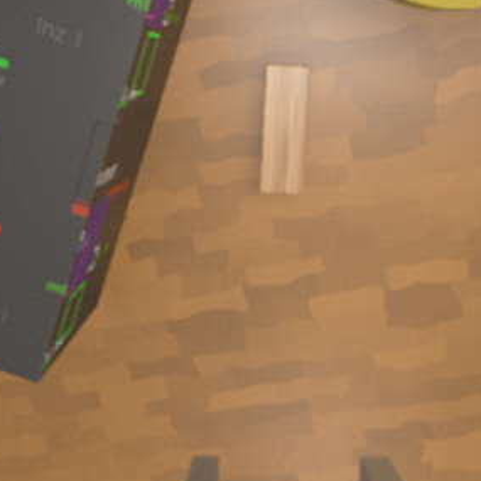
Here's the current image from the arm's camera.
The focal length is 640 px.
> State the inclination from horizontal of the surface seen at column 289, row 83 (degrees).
0
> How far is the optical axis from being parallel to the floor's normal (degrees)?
15
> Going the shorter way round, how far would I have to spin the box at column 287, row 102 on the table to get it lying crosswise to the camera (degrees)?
88
